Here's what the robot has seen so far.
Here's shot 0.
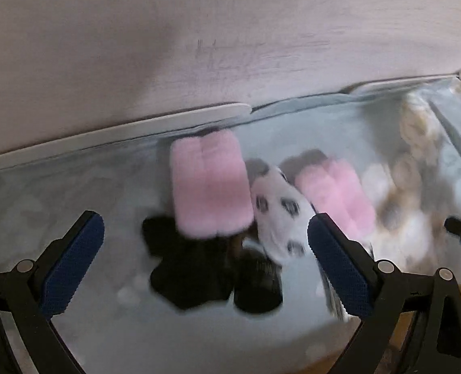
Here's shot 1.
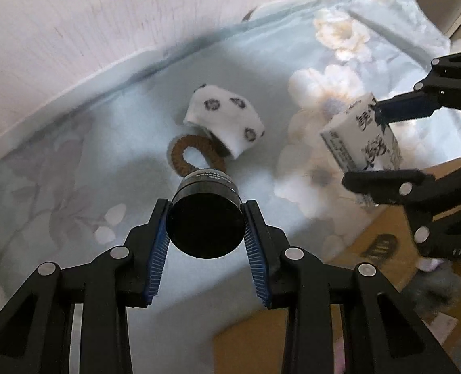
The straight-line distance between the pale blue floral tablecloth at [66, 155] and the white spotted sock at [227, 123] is 166 millimetres.
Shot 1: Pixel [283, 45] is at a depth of 252 millimetres.
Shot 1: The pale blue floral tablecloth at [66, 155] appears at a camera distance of 209 millimetres.
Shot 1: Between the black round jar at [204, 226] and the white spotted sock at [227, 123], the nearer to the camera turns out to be the black round jar.
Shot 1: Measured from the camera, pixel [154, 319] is 192 millimetres away.
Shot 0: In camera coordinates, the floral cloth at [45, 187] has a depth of 142 millimetres.
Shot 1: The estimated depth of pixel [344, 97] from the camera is 243 millimetres.
